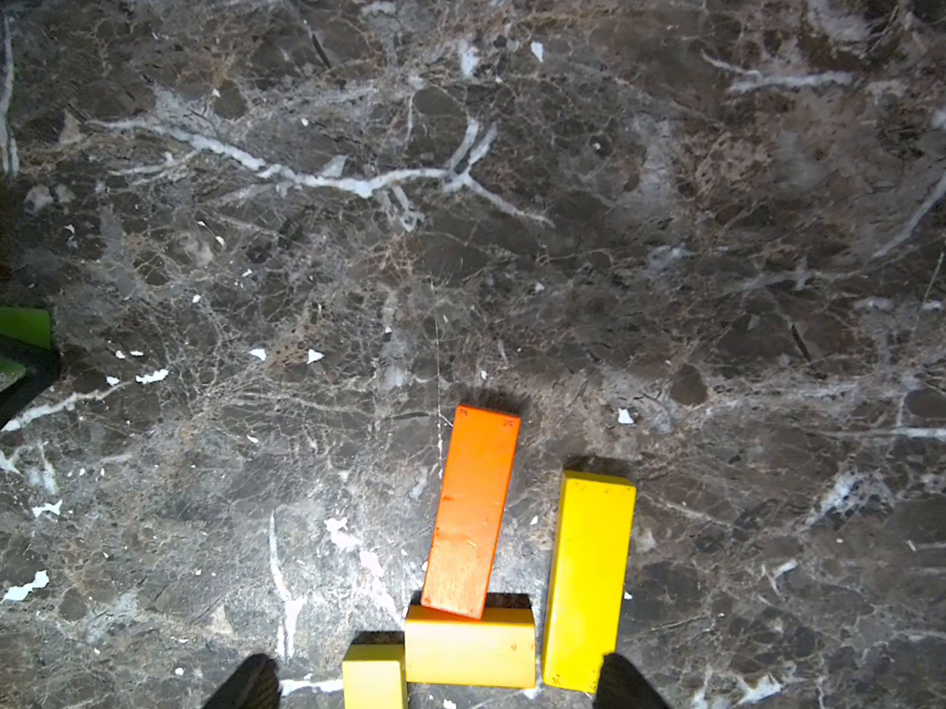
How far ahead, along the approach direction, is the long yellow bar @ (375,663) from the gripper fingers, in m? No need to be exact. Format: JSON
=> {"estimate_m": 0.09}
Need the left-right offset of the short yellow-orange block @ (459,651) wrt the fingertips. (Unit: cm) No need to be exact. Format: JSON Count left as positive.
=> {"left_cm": -1}
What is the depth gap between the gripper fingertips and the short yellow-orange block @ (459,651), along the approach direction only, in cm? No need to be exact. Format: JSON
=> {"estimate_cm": 8}
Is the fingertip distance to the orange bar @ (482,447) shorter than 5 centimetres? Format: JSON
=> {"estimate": false}
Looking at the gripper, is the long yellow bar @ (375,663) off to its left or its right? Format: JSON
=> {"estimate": "left"}
